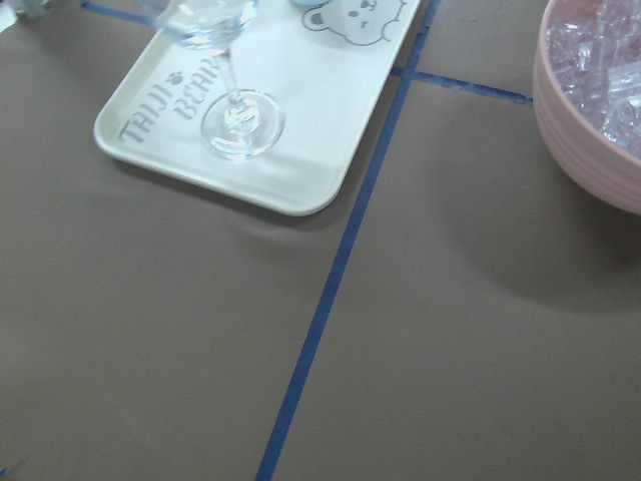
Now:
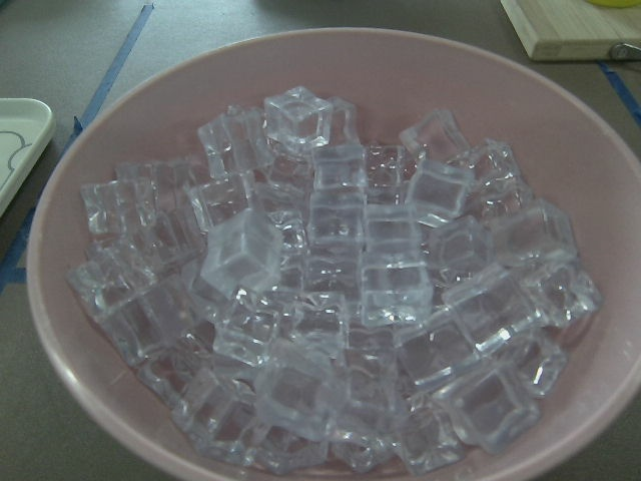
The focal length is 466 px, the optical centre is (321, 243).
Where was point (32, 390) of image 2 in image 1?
[439, 141]
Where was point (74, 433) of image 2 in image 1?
[466, 168]
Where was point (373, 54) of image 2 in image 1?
out of view
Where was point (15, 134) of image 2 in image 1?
out of view
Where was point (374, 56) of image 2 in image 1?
out of view
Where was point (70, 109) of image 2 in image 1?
out of view
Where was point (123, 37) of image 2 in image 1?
out of view
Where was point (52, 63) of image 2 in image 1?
out of view
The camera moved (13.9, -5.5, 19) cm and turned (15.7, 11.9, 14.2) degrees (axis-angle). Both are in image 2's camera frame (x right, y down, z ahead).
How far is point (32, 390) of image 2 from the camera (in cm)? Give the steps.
Match in image 1: (439, 141)
Lens distortion: small
With the camera's turn undone = (439, 141) rotated by (-15.7, -11.9, -14.2) degrees = (327, 258)
Parallax in x = 327 - 32 = 295 px
Pixels from centre = 327 - 321 = 6 px
Depth = (focal length * move right - pixels from centre * move ahead) / parallax = (466 * 13.9 - 6 * 19) / 295 = (6477.4 - 114) / 295 = 6363.4 / 295 = 21.6 cm
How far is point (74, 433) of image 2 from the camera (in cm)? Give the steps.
Match in image 1: (466, 168)
Lens distortion: small
With the camera's turn undone = (466, 168) rotated by (-15.7, -11.9, -14.2) degrees = (358, 276)
Parallax in x = 358 - 74 = 284 px
Pixels from centre = 358 - 321 = 37 px
Depth = (focal length * move right - pixels from centre * move ahead) / parallax = (466 * 13.9 - 37 * 19) / 284 = (6477.4 - 703) / 284 = 5774.4 / 284 = 20.3 cm
